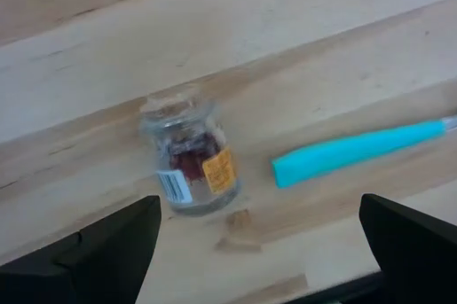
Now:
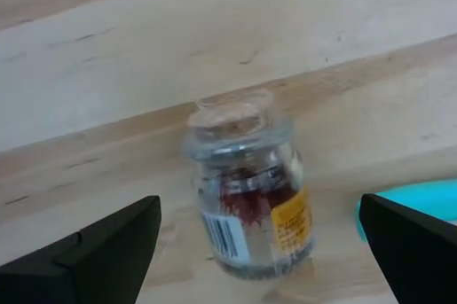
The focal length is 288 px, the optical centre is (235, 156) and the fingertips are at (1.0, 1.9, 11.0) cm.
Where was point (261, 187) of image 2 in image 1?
[194, 148]
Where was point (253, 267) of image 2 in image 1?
[195, 206]
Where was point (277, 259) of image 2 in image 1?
[212, 199]
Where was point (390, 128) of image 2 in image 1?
[289, 105]
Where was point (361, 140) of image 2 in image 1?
[270, 115]
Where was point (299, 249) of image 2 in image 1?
[227, 191]
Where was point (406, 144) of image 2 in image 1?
[301, 115]
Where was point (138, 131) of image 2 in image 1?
[104, 121]
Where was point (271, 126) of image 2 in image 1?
[197, 106]
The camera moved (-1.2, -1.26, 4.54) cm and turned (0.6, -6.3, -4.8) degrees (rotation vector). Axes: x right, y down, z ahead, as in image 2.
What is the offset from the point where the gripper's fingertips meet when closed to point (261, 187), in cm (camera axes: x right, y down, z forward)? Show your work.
In image 1: (194, 148)
Lens distortion: small
Corrected for the turn = (194, 148) rotated by (-0.6, 6.3, 4.8) degrees = (227, 149)
Disparity in y = 149 − 187 = -38 px
Pixels from centre = 149 − 156 = -7 px
Depth = (focal length × move down − pixels from centre × move ahead) / disparity = (288 × (-1.26) − (-7) × 4.54) / (-38) = (-362.88 − (-31.78)) / (-38) = -331.1 / (-38) = 8.7 cm
Right of the camera = (x − centre x) × depth / focal length = (261 − 235) × 8.7 / 288 = 0.8 cm
Down from the camera = (y − centre y) × depth / focal length = (187 − 156) × 8.7 / 288 = 0.9 cm
From the fingertips = (right, down, depth) − fingertips = (0.8, 0.9, 8.7) − (1.0, 1.9, 11.0) = (-0.2, -1.0, -2.3) cm
Between the fingers? maybe
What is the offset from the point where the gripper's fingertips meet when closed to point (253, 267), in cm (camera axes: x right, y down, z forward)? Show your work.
In image 1: (195, 206)
Lens distortion: small
Corrected for the turn = (195, 206) rotated by (-0.6, 6.3, 4.8) degrees = (223, 206)
Disparity in y = 206 − 267 = -61 px
Pixels from centre = 206 − 156 = 50 px
Depth = (focal length × move down − pixels from centre × move ahead) / disparity = (288 × (-1.26) − 50 × 4.54) / (-61) = (-362.88 − 227) / (-61) = -589.88 / (-61) = 9.7 cm
Right of the camera = (x − centre x) × depth / focal length = (253 − 235) × 9.7 / 288 = 0.6 cm
Down from the camera = (y − centre y) × depth / focal length = (267 − 156) × 9.7 / 288 = 3.7 cm
From the fingertips = (right, down, depth) − fingertips = (0.6, 3.7, 9.7) − (1.0, 1.9, 11.0) = (-0.4, 1.8, -1.3) cm
Between the fingers? maybe
